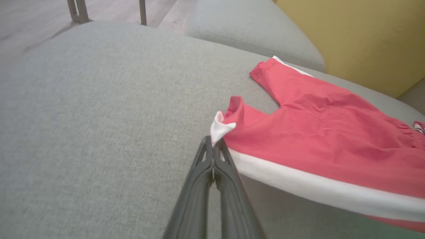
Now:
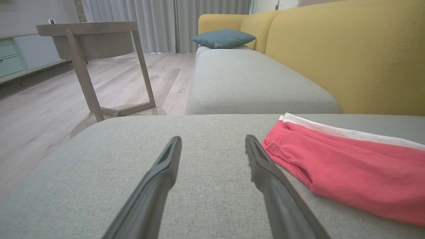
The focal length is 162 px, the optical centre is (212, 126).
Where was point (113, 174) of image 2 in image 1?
[120, 61]
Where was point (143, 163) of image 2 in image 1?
[149, 60]
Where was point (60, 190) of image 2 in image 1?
[70, 64]
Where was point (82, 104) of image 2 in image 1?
[63, 9]
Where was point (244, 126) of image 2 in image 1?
[242, 56]
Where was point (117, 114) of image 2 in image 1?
hidden
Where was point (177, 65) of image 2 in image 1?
out of view
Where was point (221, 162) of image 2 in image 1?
[218, 75]
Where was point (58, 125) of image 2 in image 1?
[35, 27]
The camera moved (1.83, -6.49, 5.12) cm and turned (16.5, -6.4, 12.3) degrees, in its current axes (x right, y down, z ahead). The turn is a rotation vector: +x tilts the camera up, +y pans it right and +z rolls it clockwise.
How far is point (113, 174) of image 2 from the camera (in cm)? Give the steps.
In image 1: (120, 61)
Lens distortion: small
Without the rotation = (120, 61) rotated by (-16.5, 6.4, -12.3) degrees = (141, 129)
Disparity in y = 129 − 174 = -45 px
Pixels from centre = 129 − 126 = 3 px
Depth = (focal length × move down − pixels from centre × move ahead) ÷ disparity = (162 × (-6.49) − 3 × 5.12) ÷ (-45) = (-1051.38 − 15.36) ÷ (-45) = -1066.74 ÷ (-45) = 23.7 cm
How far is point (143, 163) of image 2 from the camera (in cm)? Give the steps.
In image 1: (149, 60)
Lens distortion: small
Without the rotation = (149, 60) rotated by (-16.5, 6.4, -12.3) degrees = (165, 122)
Disparity in y = 122 − 163 = -41 px
Pixels from centre = 122 − 126 = -4 px
Depth = (focal length × move down − pixels from centre × move ahead) ÷ disparity = (162 × (-6.49) − (-4) × 5.12) ÷ (-41) = (-1051.38 − (-20.48)) ÷ (-41) = -1030.9 ÷ (-41) = 25.1 cm
